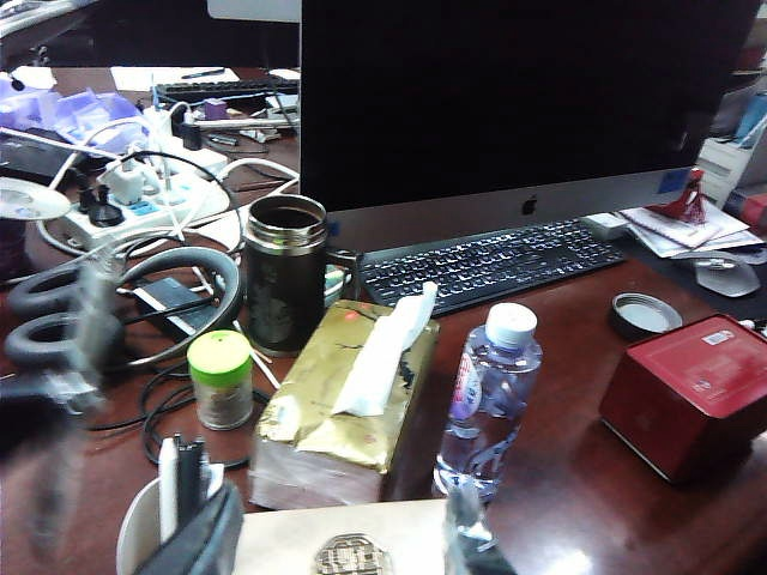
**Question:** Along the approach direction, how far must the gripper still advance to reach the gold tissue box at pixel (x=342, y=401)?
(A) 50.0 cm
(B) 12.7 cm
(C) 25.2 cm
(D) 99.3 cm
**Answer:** (C) 25.2 cm

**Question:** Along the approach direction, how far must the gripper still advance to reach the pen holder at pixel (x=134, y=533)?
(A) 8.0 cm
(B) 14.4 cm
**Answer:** (B) 14.4 cm

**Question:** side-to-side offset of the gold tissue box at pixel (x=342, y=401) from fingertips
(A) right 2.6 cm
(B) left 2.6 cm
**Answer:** (B) left 2.6 cm

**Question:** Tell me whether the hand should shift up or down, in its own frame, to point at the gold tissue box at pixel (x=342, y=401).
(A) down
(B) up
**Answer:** (A) down

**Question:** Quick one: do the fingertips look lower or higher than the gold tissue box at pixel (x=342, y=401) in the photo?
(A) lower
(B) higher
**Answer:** (A) lower

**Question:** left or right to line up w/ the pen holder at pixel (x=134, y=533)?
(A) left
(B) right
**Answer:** (A) left

